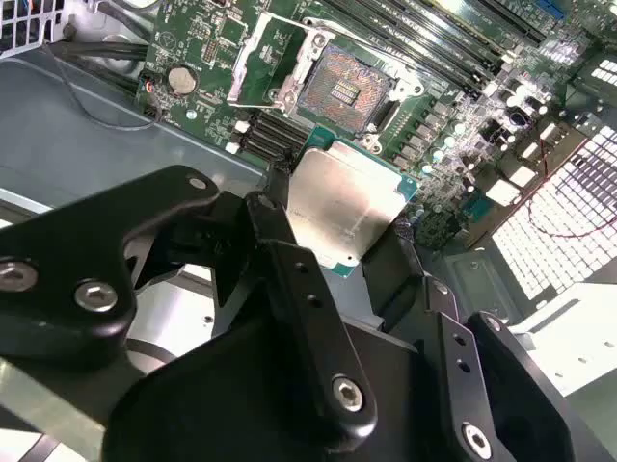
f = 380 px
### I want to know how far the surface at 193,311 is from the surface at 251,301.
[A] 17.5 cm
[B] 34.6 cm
B

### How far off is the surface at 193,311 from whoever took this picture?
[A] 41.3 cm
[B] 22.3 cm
A

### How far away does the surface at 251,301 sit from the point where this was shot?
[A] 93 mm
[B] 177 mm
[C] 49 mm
A

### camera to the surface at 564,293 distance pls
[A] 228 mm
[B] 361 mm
A

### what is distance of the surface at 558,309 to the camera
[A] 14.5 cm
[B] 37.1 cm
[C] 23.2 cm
C

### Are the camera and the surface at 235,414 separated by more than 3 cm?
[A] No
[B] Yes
B

